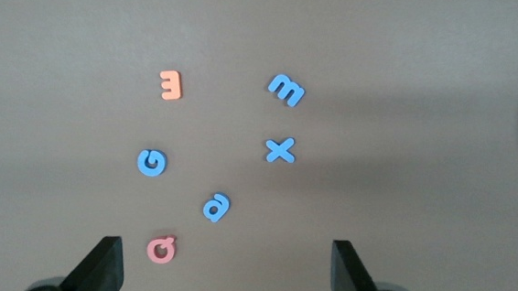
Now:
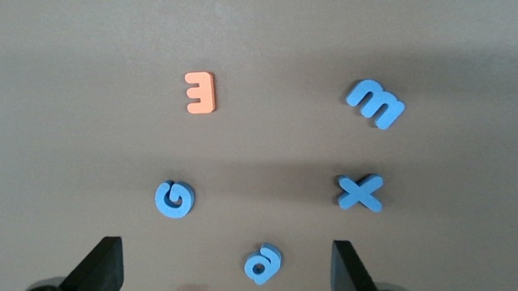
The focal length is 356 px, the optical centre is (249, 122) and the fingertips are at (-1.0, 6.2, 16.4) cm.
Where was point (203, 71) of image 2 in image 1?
[173, 70]
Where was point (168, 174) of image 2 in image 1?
[147, 144]
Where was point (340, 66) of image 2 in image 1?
[264, 66]
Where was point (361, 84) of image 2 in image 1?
[276, 77]
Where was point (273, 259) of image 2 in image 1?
[223, 202]
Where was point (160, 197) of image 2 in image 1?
[141, 161]
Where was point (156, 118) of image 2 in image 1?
[139, 104]
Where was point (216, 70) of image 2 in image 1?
[181, 70]
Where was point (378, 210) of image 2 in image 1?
[292, 161]
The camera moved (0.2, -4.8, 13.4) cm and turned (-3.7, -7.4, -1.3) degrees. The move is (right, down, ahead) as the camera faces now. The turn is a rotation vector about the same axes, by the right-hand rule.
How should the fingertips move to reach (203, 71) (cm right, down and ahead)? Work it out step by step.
In image 1: (173, 70)
Lens distortion: small
Corrected for the turn = (173, 70) rotated by (3.7, 7.4, 1.3) degrees = (221, 46)
Shift in y = 46 − 71 = -25 px
Pixels from centre = 46 − 122 = -76 px
Depth = (focal length × move down − pixels from centre × move ahead) ÷ shift = (356 × (-4.8) − (-76) × 13.4) ÷ (-25) = (-1708.8 − (-1018.4)) ÷ (-25) = -690.4 ÷ (-25) = 27.6 cm
Right of the camera = (x − centre x) × depth ÷ focal length = (203 − 249) × 27.6 ÷ 356 = -3.6 cm
Down from the camera = (y − centre y) × depth ÷ focal length = (71 − 122) × 27.6 ÷ 356 = -4.0 cm
Offset = (right, down, depth) − fingertips = (-3.6, -4.0, 27.6) − (-1.0, 6.2, 16.4) = (-2.6, -10.2, 11.2) cm
Would closing now pinch that exact spot? no
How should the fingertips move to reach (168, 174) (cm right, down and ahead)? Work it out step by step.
In image 1: (147, 144)
Lens distortion: small
Corrected for the turn = (147, 144) rotated by (3.7, 7.4, 1.3) degrees = (195, 119)
Shift in y = 119 − 174 = -55 px
Pixels from centre = 119 − 122 = -3 px
Depth = (focal length × move down − pixels from centre × move ahead) ÷ shift = (356 × (-4.8) − (-3) × 13.4) ÷ (-55) = (-1708.8 − (-40.2)) ÷ (-55) = -1668.6 ÷ (-55) = 30.3 cm
Right of the camera = (x − centre x) × depth ÷ focal length = (168 − 249) × 30.3 ÷ 356 = -6.9 cm
Down from the camera = (y − centre y) × depth ÷ focal length = (174 − 122) × 30.3 ÷ 356 = 4.4 cm
Offset = (right, down, depth) − fingertips = (-6.9, 4.4, 30.3) − (-1.0, 6.2, 16.4) = (-5.9, -1.8, 13.9) cm
Would closing now pinch that exact spot? no
